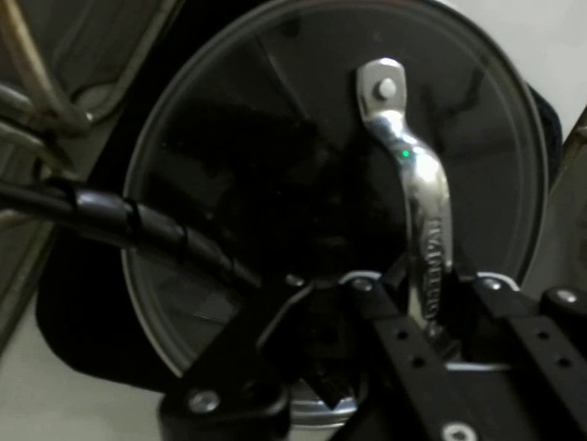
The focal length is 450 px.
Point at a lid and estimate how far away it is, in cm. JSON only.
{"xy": [261, 163], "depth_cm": 15.1}
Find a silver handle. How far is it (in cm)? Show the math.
Position in the image: (381, 84)
Opposite edges: (381, 59), (440, 293)
Apparent span = √((440 - 381)² + (293 - 59)²) = 241 px
Actual span ≈ 7.5 cm
Depth = focal length × actual span / apparent span = 450 × 7.5 / 241 = 14.0 cm
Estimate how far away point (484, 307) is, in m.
0.117
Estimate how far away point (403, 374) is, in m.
0.085
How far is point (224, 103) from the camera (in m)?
0.142
